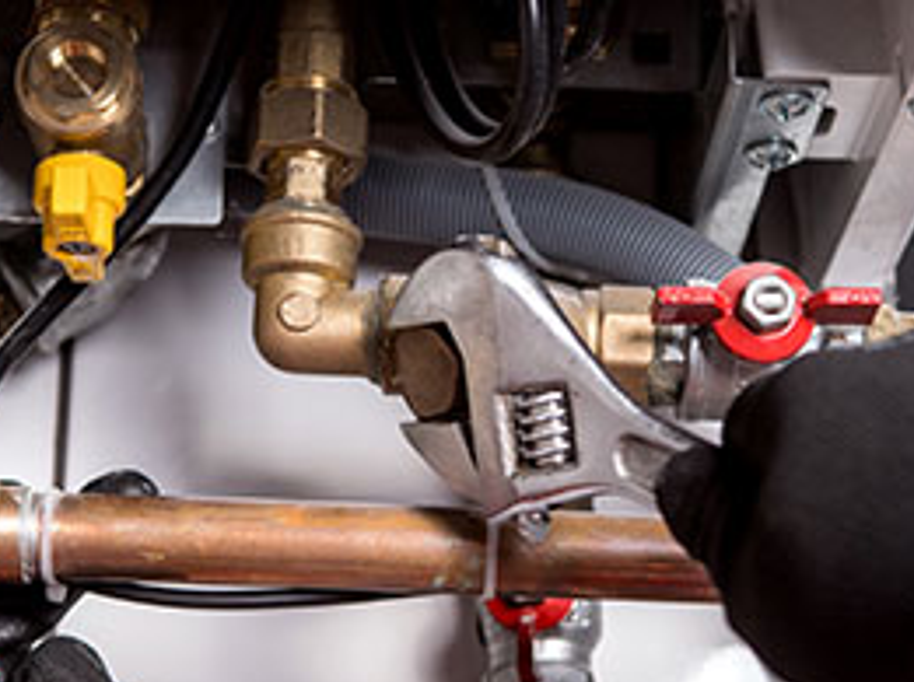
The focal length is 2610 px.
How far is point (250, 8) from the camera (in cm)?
67.5
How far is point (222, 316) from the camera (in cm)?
76.4
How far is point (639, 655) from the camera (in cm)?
75.0
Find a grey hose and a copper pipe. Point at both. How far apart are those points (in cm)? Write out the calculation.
Grey hose: at (534, 211), depth ≈ 71.1 cm
Copper pipe: at (358, 547), depth ≈ 64.3 cm
Gap in the image plane ≈ 10.3 cm
Depth gap = 71.1 − 64.3 = 6.8 cm
Distance = √(gap in the image plane² + depth gap²) = √(10.3² + 6.8²) = 12.3 cm
